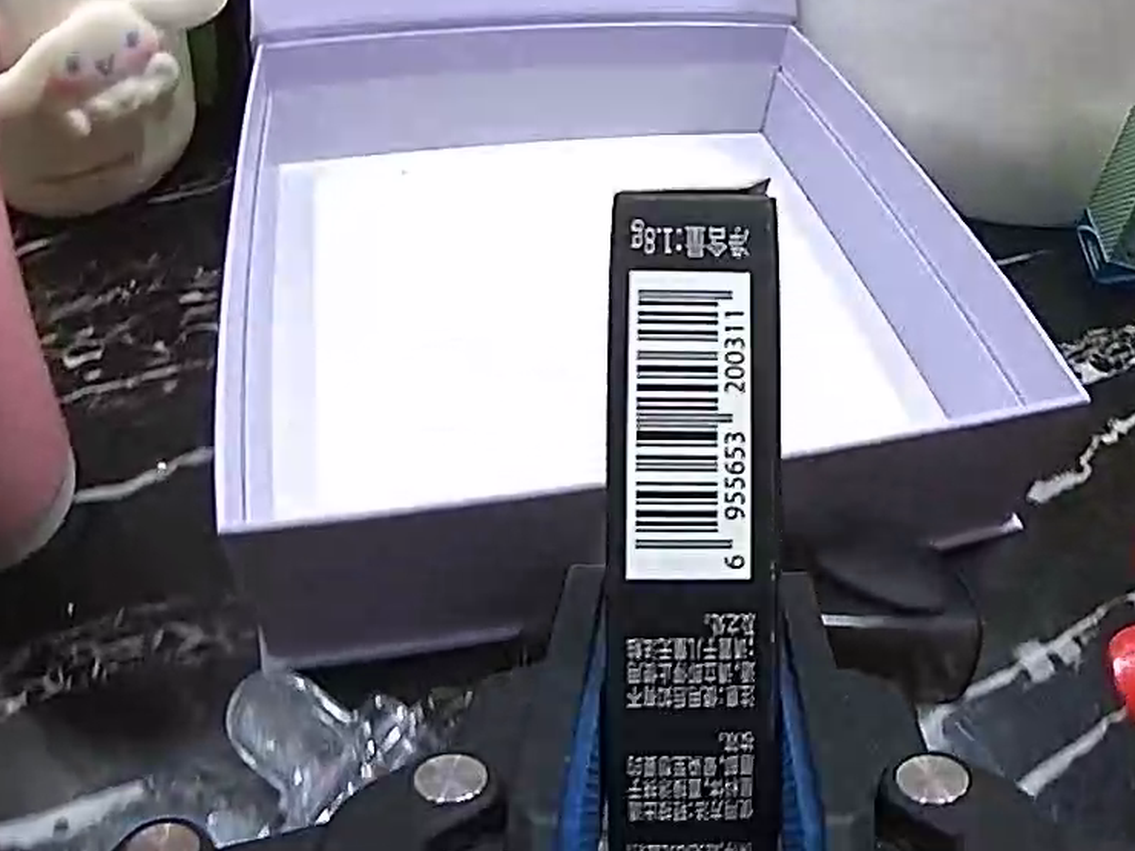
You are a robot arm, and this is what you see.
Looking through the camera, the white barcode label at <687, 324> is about 9.8cm away.
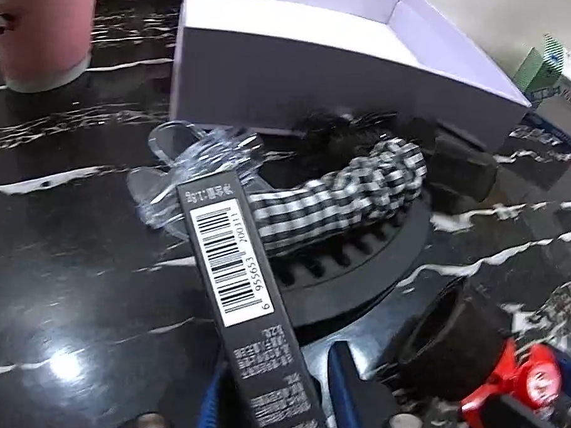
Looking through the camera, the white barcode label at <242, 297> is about 9.6cm away.
